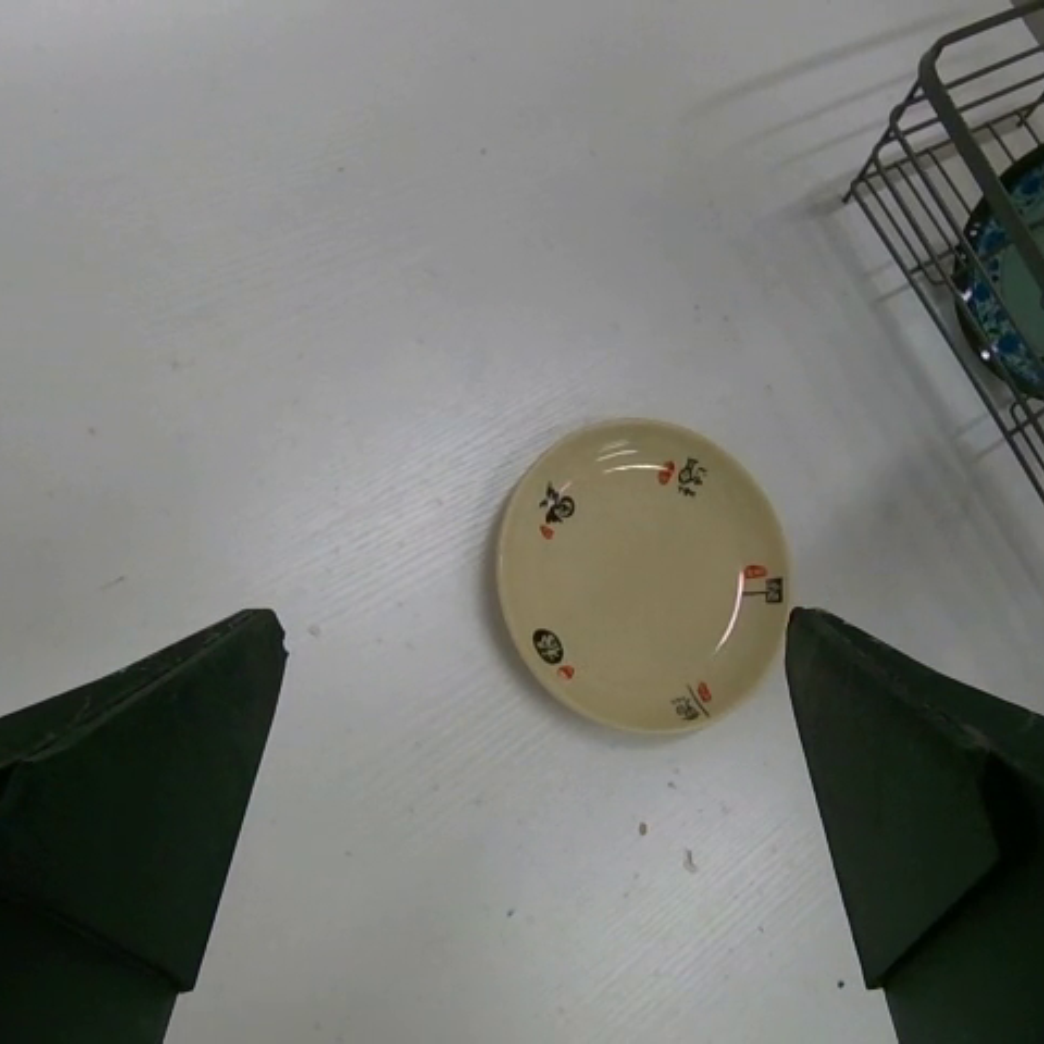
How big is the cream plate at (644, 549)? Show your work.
True size ≈ 15.0 cm
Edge pixels: (642, 420), (642, 729)
Size in the image = 729 - 420 = 309 px
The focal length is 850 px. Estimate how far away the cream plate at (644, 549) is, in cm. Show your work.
Distance from the camera = focal length · true size / size in the image = 850 · 15.0 / 309 = 41.3 cm
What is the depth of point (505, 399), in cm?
41.7
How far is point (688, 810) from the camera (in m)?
0.399
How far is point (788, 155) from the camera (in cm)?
50.8
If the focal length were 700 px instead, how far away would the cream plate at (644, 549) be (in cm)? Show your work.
Distance from the camera = focal length · true size / size in the image = 700 · 15.0 / 309 = 34.0 cm
